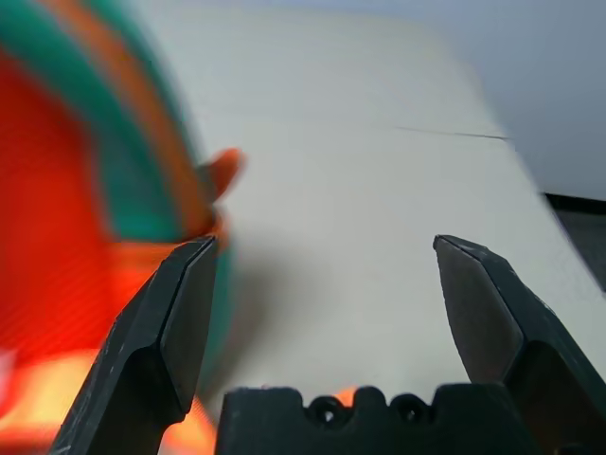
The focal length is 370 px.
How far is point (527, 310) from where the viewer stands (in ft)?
0.269

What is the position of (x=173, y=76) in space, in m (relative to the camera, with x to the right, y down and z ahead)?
(-0.188, -0.230, 0.572)

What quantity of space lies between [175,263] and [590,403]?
91mm

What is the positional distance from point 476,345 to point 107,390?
0.084 m

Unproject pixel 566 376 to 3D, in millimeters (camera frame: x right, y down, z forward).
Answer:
(51, 28, 69)

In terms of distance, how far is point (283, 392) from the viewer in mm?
67

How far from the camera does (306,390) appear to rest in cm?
20.8

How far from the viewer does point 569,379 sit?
69mm

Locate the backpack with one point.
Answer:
[85, 209]

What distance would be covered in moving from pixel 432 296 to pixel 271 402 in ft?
0.736

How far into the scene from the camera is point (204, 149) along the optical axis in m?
0.407

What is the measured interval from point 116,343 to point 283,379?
0.156 m

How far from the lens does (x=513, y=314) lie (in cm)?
8.1

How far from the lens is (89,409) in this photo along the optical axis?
6.3 cm

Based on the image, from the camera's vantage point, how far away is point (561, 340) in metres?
0.074
